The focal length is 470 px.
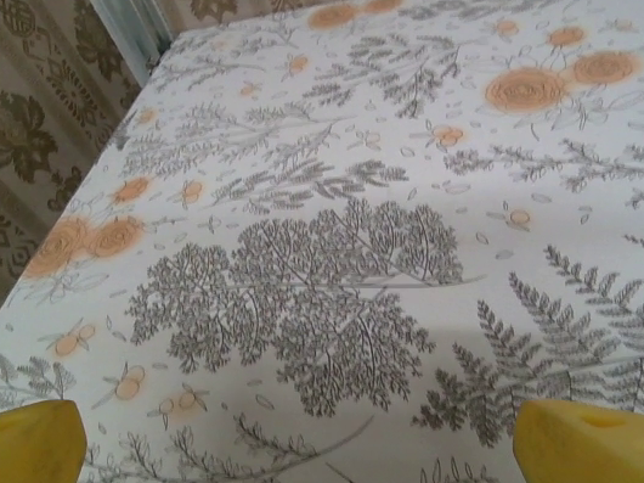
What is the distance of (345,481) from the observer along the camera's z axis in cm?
15.4

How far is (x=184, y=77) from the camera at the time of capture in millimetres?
370

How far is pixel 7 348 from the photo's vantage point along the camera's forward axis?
22.9cm

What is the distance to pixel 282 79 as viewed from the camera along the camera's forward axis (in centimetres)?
33.0

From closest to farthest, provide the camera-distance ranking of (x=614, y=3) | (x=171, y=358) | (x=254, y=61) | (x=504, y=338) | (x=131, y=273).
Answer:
(x=504, y=338)
(x=171, y=358)
(x=131, y=273)
(x=614, y=3)
(x=254, y=61)

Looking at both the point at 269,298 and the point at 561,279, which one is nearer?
the point at 561,279

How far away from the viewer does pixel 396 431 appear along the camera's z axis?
16.1cm

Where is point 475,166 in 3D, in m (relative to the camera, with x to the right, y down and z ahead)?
(0.074, -0.037, 0.232)

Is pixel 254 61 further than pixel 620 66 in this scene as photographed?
Yes

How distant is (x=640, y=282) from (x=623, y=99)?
0.364ft

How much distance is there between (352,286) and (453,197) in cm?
6.5

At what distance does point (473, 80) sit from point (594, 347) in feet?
0.56

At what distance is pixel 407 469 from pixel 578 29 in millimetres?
268

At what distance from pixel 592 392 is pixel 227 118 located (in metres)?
0.26

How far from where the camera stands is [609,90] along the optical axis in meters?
0.24

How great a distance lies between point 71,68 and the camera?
1.298ft

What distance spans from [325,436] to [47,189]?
1.044 feet

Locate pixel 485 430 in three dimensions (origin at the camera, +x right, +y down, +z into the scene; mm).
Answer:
(53, 61, 155)

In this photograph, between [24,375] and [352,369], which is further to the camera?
[24,375]

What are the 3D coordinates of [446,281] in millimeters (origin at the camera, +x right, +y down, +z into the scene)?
(51, 16, 194)

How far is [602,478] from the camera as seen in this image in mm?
75

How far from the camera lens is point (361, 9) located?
37.1cm

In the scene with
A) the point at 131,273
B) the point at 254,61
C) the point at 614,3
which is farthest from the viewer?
the point at 254,61
